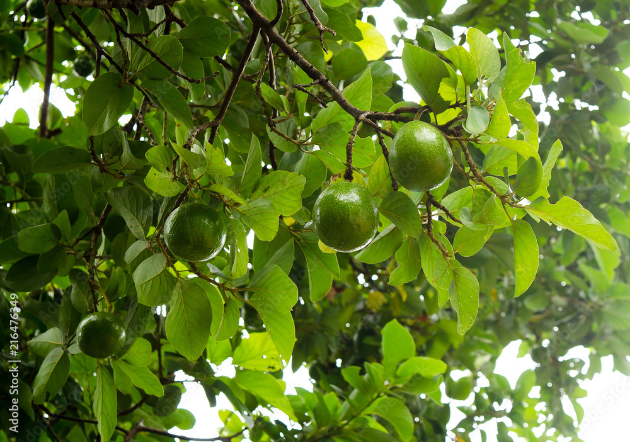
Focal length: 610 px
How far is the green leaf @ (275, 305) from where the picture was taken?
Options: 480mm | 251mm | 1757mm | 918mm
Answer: 918mm
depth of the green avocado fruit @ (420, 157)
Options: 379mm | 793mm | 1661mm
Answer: 793mm
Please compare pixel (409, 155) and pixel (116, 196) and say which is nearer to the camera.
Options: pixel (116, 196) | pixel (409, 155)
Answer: pixel (409, 155)
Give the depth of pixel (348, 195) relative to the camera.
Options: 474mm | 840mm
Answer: 840mm
